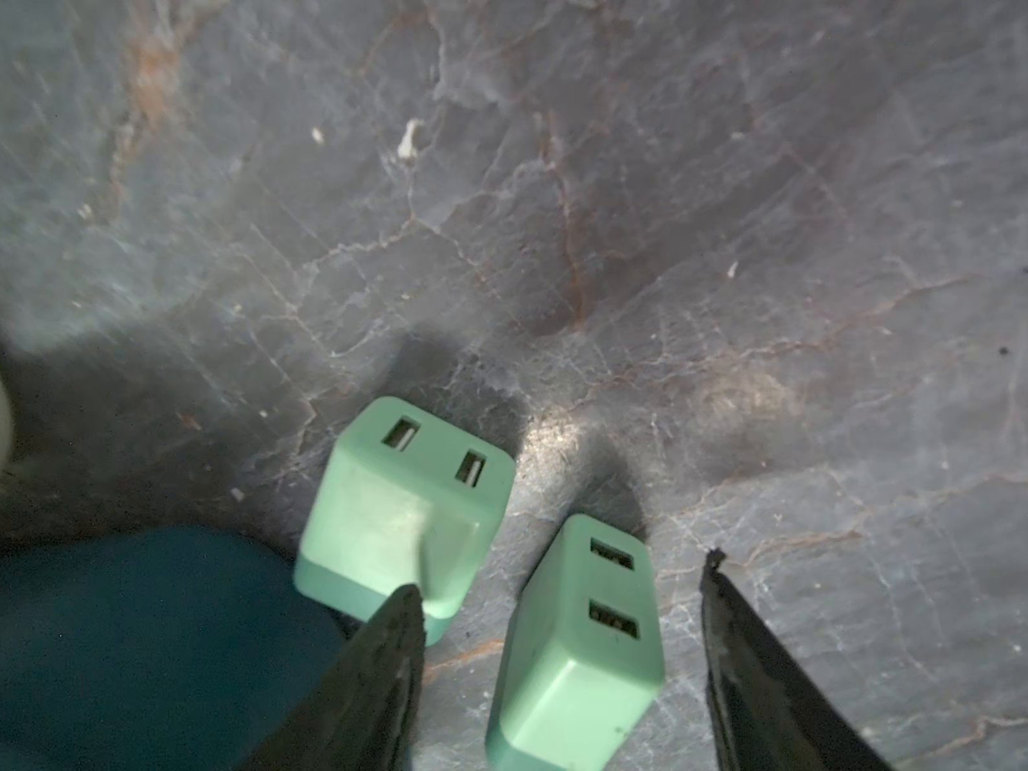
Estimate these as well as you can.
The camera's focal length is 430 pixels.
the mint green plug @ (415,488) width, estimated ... 3.9cm
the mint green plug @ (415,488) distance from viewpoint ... 9.2cm
